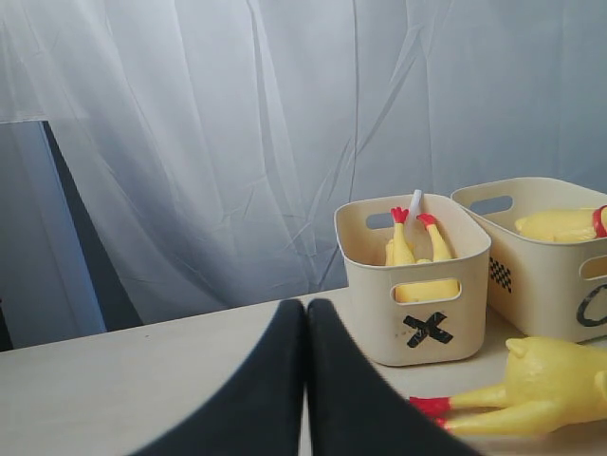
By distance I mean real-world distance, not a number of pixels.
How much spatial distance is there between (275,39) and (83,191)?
0.469m

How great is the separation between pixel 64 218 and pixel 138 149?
222 mm

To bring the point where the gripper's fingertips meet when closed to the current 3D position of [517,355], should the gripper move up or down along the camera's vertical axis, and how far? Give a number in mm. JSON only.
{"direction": "down", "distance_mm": 106}

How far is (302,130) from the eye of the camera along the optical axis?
2.753 feet

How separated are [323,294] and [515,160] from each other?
462 millimetres

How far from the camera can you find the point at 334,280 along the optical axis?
0.954 m

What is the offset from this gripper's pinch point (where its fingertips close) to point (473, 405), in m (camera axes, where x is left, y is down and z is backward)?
(-0.162, 0.157, -0.330)

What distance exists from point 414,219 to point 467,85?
0.946 feet

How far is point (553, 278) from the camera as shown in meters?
0.553

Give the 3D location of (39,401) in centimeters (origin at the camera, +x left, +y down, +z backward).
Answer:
(33.6, 24.8, -60.3)

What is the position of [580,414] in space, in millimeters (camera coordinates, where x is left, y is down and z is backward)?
(-237, 177, -401)

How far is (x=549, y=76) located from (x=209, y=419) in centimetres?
95.6

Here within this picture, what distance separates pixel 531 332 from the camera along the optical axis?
0.592 meters

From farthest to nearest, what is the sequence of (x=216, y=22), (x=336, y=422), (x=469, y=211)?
(x=216, y=22), (x=469, y=211), (x=336, y=422)

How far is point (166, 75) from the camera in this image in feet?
2.627

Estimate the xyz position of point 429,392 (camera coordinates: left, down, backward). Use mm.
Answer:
(-143, 210, -531)

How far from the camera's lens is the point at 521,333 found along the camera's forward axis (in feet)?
2.000

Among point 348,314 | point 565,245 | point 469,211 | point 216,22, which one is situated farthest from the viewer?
point 216,22

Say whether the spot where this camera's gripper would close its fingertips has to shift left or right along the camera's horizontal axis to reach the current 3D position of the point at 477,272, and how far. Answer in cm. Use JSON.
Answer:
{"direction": "right", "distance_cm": 19.7}

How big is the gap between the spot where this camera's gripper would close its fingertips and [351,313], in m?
0.603

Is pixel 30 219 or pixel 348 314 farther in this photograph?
pixel 30 219

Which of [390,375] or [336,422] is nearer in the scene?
[336,422]

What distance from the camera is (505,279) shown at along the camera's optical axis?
1.955 ft

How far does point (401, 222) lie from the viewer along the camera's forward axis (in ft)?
2.347

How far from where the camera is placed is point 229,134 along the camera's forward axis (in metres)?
0.838

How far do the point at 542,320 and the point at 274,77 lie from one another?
0.546 meters

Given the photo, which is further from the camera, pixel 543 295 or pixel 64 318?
pixel 64 318
